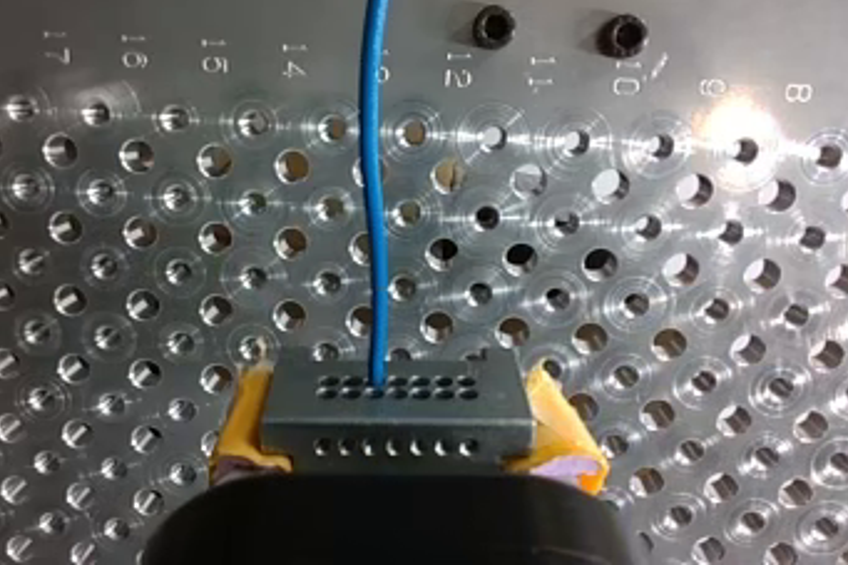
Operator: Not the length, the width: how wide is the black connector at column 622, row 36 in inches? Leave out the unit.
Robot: 0.4
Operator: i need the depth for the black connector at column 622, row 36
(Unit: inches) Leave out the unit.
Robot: 6.9
